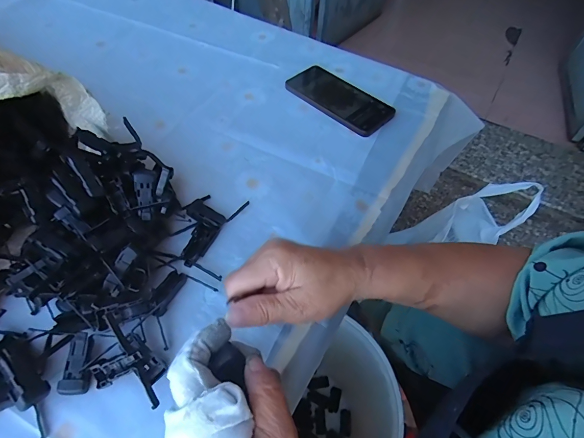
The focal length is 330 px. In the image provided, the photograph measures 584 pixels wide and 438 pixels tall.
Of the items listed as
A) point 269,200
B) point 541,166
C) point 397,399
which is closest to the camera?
point 269,200

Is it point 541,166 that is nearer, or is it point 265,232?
point 265,232

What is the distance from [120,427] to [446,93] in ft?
1.944

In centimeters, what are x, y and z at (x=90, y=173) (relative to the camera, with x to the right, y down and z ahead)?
(-18.7, -4.2, 31.0)

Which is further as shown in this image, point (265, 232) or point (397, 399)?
point (397, 399)

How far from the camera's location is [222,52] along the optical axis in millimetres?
587

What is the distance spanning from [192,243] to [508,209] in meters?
1.016

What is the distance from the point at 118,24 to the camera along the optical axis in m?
0.618

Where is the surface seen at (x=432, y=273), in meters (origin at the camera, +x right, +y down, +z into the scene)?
(0.120, 0.047, 0.285)

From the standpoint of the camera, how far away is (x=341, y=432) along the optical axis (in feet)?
2.236

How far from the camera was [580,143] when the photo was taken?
112.2cm

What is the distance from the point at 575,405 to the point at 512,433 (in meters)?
0.046

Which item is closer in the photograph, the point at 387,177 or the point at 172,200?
the point at 172,200

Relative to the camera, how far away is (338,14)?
4.504 feet

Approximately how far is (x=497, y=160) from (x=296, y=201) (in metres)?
1.011

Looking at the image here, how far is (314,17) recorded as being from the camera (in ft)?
4.347

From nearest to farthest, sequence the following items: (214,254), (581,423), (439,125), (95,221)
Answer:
(581,423)
(95,221)
(214,254)
(439,125)

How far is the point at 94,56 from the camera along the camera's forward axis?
54.9cm

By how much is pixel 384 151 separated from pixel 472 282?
0.746ft

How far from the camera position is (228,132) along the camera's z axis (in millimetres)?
466

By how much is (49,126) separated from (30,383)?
0.863 ft

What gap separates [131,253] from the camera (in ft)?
0.976

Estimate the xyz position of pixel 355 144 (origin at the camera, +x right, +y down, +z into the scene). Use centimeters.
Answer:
(8.8, -10.4, 46.4)
